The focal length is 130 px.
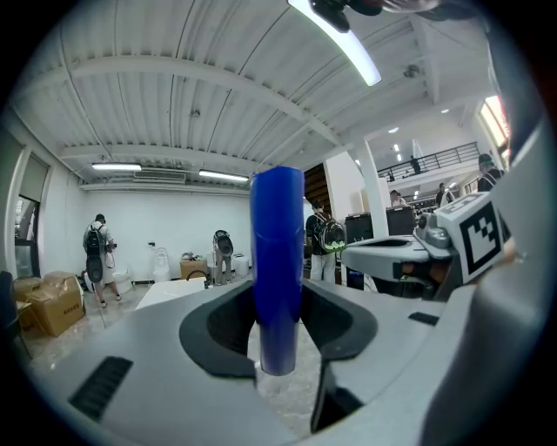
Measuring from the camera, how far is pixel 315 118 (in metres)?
1.729

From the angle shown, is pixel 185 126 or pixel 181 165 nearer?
pixel 185 126

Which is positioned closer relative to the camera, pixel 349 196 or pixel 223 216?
pixel 349 196

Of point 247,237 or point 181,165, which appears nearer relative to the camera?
point 181,165

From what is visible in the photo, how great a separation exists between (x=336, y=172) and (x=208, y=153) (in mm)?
2898

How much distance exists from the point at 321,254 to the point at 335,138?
2.068 meters

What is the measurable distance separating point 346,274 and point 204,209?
3.868m

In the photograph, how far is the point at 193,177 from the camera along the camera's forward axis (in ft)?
10.593

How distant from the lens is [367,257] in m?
0.126

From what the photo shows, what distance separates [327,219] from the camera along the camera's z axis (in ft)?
5.740

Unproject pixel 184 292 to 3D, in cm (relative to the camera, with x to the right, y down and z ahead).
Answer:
(-107.3, 84.0, 122.2)

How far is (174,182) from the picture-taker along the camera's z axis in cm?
274.2

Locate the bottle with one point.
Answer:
(278, 271)

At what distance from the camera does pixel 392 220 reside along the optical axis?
176.5 centimetres

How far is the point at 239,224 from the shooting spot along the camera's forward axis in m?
4.216

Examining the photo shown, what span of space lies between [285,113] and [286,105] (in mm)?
324

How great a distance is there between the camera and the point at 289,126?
6.521 feet

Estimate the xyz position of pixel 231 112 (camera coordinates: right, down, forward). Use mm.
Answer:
(-681, -1573, 1551)
